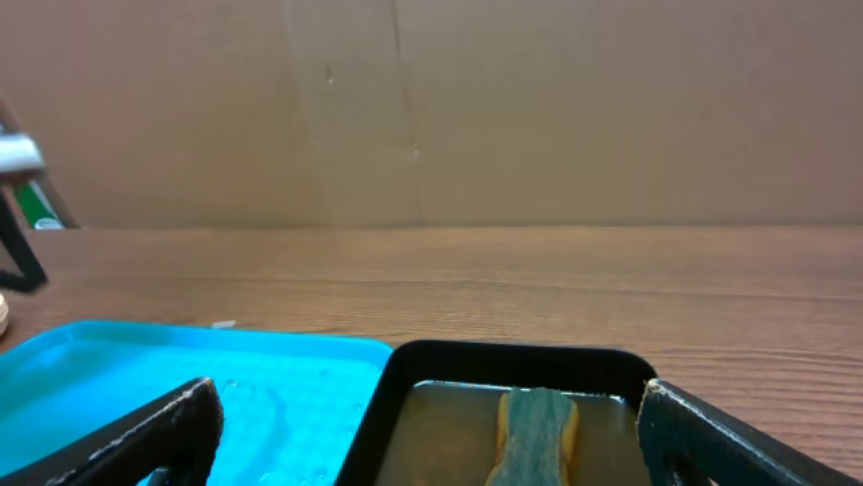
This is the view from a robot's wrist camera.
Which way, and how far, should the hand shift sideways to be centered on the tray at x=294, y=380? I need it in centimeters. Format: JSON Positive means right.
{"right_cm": -11.6}

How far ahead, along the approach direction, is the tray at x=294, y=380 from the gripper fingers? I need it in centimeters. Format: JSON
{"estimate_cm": 22.1}

